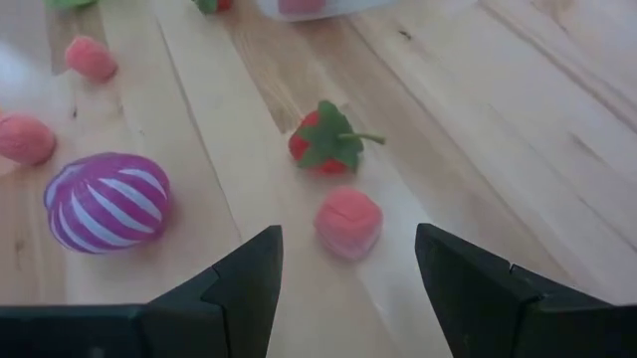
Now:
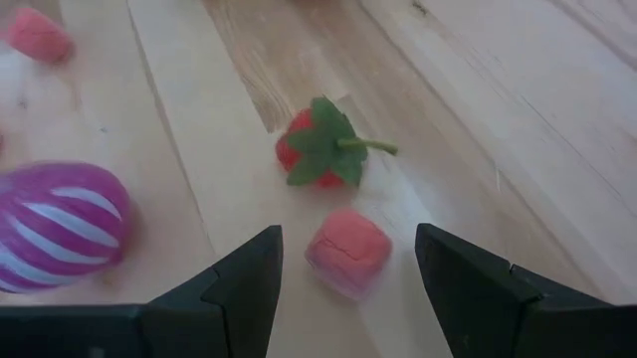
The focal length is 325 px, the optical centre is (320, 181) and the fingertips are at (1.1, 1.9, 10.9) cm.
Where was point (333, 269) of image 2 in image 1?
[336, 230]
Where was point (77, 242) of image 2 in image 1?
[136, 211]
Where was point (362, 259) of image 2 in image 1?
[358, 220]
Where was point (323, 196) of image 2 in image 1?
[326, 182]
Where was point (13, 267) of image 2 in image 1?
[91, 227]
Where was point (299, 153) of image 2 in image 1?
[307, 143]
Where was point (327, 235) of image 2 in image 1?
[331, 204]
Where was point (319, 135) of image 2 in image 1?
[323, 130]
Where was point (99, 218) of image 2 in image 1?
[151, 194]
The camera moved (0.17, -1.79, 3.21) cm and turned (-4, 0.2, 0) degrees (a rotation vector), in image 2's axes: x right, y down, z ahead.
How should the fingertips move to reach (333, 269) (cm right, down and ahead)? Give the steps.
In image 1: (336, 230)
Lens distortion: small
Without the rotation = (336, 230) rotated by (4, -0.2, 0) degrees = (335, 207)
Shift in y = 207 - 269 = -62 px
Pixels from centre = 207 - 181 = 26 px
Depth = (focal length · move down - pixels from centre · move ahead) / shift = (325 · (-1.79) - 26 · 3.21) / (-62) = (-581.75 - 83.46) / (-62) = -665.21 / (-62) = 10.7 cm
Right of the camera = (x - centre x) · depth / focal length = (333 - 320) · 10.7 / 325 = 0.4 cm
Down from the camera = (y - centre y) · depth / focal length = (269 - 181) · 10.7 / 325 = 2.9 cm
From the fingertips = (right, down, depth) - fingertips = (0.4, 2.9, 10.7) - (1.1, 1.9, 10.9) = (-0.7, 1.0, -0.2) cm
Between the fingers? yes
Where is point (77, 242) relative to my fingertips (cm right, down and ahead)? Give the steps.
In image 1: (136, 211)
Lens distortion: small
Without the rotation = (136, 211) rotated by (4, -0.2, 0) degrees = (135, 188)
Shift in x = 135 - 77 = 58 px
Pixels from centre = 135 - 320 = -185 px
Depth = (focal length · move right - pixels from centre · move ahead) / shift = (325 · 0.17 - (-185) · 3.21) / 58 = (55.25 - (-593.85)) / 58 = 649.1 / 58 = 11.2 cm
Right of the camera = (x - centre x) · depth / focal length = (77 - 320) · 11.2 / 325 = -8.4 cm
Down from the camera = (y - centre y) · depth / focal length = (242 - 181) · 11.2 / 325 = 2.1 cm
From the fingertips = (right, down, depth) - fingertips = (-8.4, 2.1, 11.2) - (1.1, 1.9, 10.9) = (-9.5, 0.2, 0.3) cm
Between the fingers? no
